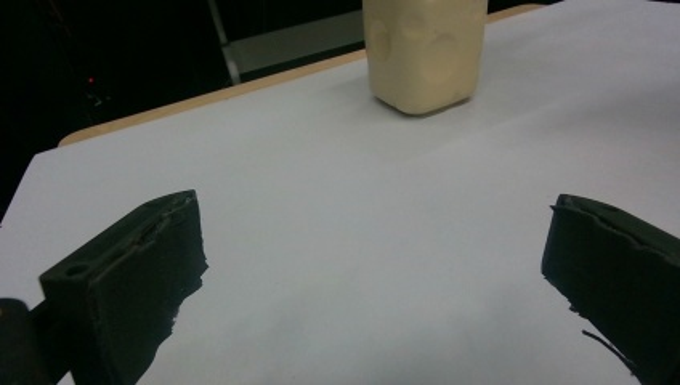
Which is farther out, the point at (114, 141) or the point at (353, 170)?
the point at (114, 141)
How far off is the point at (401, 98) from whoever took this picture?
302 mm
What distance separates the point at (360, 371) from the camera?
145 mm
